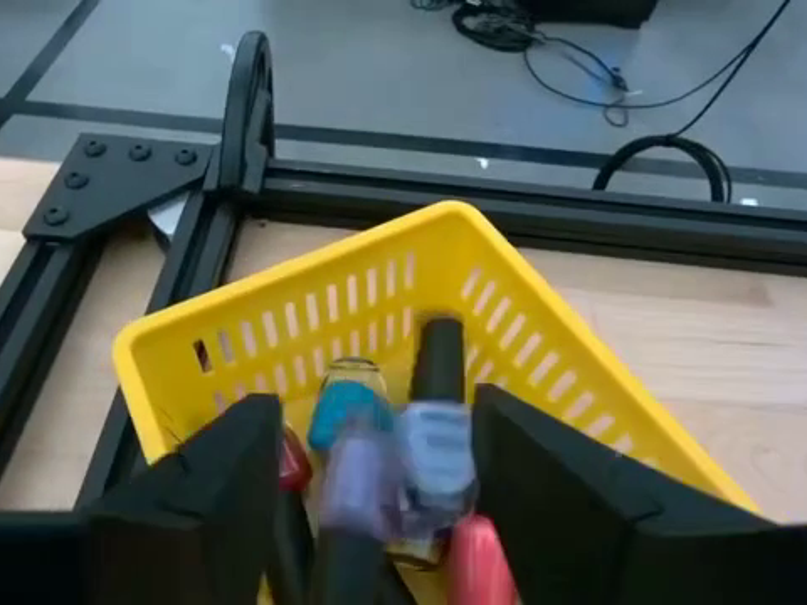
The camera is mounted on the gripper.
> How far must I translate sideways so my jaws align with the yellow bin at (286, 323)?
My estimate is 2.1 cm to the left.
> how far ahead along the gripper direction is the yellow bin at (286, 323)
The yellow bin at (286, 323) is 5.5 cm ahead.
